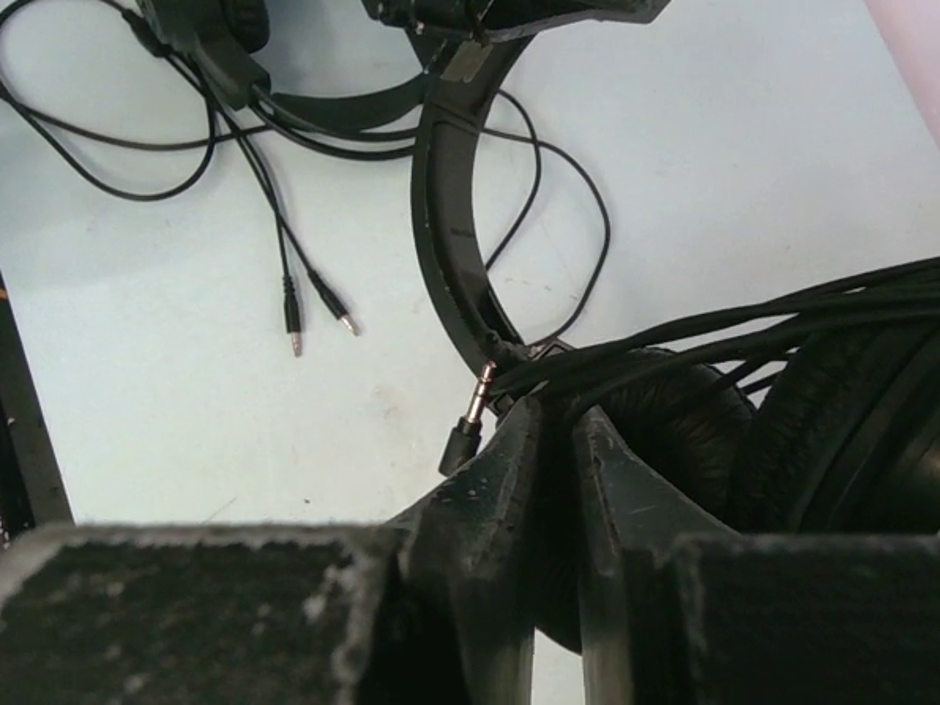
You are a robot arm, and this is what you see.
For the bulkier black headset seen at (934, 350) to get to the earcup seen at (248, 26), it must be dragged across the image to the left.
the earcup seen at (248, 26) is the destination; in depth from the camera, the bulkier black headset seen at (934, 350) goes farther
